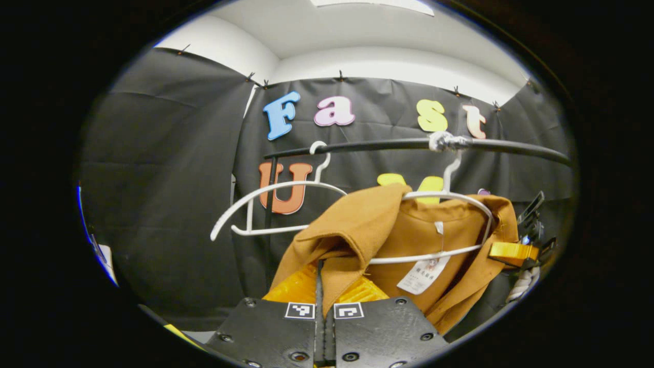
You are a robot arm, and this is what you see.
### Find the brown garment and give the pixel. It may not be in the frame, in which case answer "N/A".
x=410, y=230

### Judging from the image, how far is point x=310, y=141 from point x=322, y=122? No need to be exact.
Estimated: 133 mm.

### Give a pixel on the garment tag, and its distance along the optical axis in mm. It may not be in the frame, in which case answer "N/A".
x=423, y=274, 159 mm

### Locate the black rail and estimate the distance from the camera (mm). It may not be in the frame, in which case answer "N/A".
x=379, y=145, 233 mm

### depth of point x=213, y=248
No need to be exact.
Approximately 699 mm.

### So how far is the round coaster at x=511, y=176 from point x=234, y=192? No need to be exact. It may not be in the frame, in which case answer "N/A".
N/A

